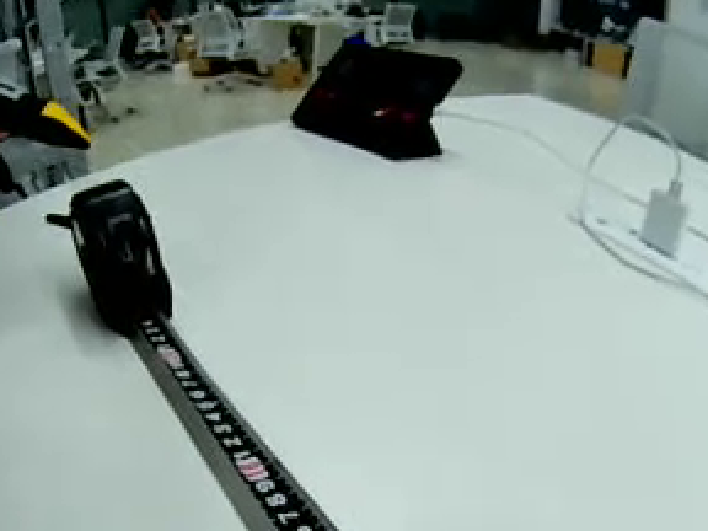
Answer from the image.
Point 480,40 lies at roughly 541.4 cm from the camera.
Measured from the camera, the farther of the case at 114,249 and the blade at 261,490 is the case.
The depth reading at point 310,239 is 40.2 cm.
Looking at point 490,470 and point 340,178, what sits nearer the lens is point 490,470.
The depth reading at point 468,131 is 67.5 cm.
